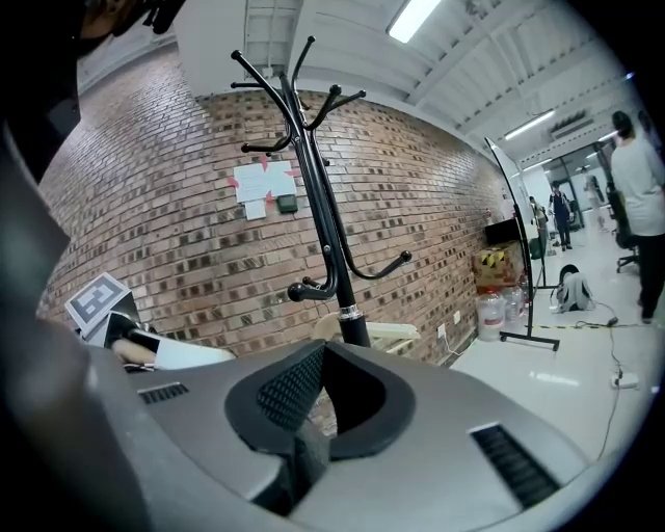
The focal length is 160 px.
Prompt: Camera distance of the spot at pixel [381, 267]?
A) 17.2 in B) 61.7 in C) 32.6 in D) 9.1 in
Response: C

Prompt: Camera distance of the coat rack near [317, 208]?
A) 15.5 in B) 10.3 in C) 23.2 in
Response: B

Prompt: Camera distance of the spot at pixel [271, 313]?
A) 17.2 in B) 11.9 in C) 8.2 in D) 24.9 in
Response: D

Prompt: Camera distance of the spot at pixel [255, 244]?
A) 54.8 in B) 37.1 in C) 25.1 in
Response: C

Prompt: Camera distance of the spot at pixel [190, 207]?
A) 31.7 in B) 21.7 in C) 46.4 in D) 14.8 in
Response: B

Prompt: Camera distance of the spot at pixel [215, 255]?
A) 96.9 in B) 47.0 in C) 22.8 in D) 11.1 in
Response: C

